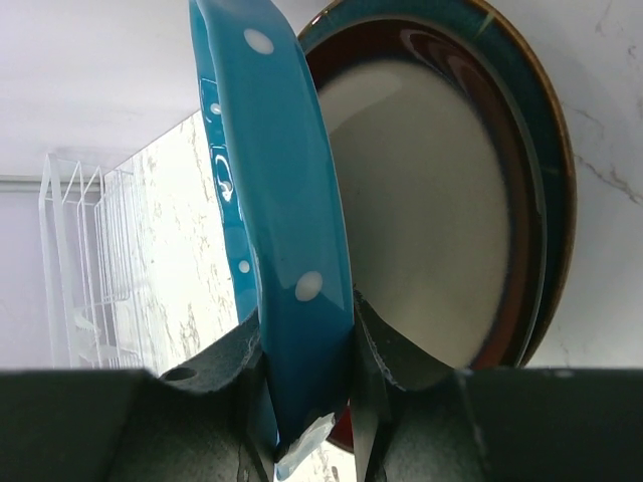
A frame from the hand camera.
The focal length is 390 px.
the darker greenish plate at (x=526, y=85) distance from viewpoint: 12.9 centimetres
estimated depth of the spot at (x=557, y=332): 16.4 centimetres
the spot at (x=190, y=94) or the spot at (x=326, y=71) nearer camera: the spot at (x=326, y=71)
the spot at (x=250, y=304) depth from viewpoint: 22.8 centimetres
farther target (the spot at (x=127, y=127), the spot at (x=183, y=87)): the spot at (x=127, y=127)
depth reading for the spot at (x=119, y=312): 79.1 centimetres
